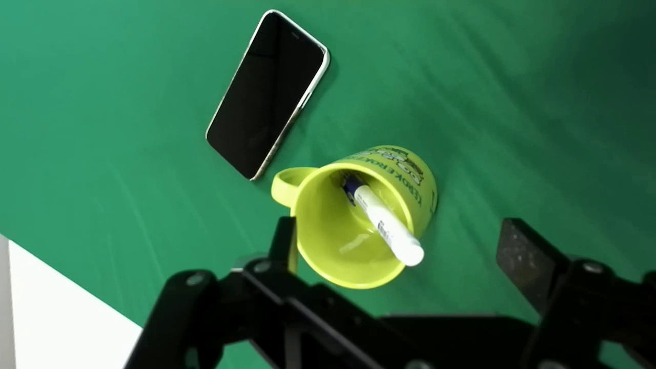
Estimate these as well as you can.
If the lens is focused on the phone at (285, 59), should I tell the photographer to turn the focus nearer or farther to sharpen the white marker at (404, 245)?
nearer
To touch the phone at (285, 59) and then the white marker at (404, 245), should the gripper travel to the right or left?
right
Put a dot at the midpoint of the white marker at (404, 245) and the phone at (285, 59): is the white marker at (404, 245) to the dot's right or left?
right
